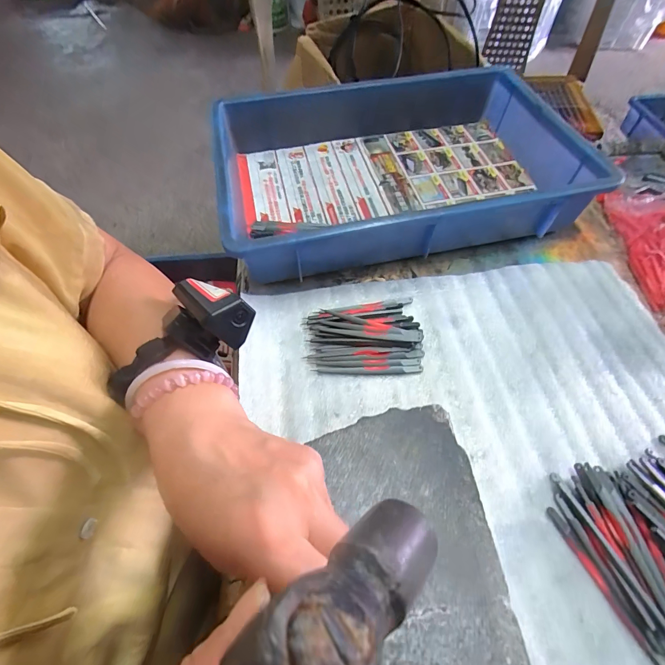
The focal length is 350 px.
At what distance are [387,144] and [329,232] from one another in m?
0.298

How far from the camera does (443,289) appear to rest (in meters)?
0.403

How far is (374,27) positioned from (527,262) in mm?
618

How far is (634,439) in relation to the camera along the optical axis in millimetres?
314

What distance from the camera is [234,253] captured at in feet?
1.143

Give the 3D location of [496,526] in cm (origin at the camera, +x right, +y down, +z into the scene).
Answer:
(12.9, 15.3, 27.8)

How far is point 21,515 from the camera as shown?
0.178 metres

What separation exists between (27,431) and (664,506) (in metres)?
0.421

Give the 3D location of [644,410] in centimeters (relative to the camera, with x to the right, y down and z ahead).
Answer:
(28.8, 7.2, 32.7)

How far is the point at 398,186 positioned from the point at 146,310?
37.7 cm

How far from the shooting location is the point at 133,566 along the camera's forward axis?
0.767 feet

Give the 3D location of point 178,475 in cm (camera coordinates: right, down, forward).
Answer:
(-7.6, 7.0, 17.4)

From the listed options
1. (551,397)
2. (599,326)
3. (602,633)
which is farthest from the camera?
(599,326)

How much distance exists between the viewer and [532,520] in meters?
0.280

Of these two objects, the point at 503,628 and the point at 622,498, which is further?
the point at 622,498

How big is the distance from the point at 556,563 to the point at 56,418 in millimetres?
347

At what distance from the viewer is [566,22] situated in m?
1.945

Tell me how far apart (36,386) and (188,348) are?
0.260 feet

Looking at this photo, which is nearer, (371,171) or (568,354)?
(568,354)

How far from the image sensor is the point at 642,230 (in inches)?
17.11

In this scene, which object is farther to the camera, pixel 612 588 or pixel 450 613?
pixel 612 588

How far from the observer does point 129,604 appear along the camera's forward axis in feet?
0.748

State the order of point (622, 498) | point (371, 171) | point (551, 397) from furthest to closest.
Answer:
1. point (371, 171)
2. point (551, 397)
3. point (622, 498)
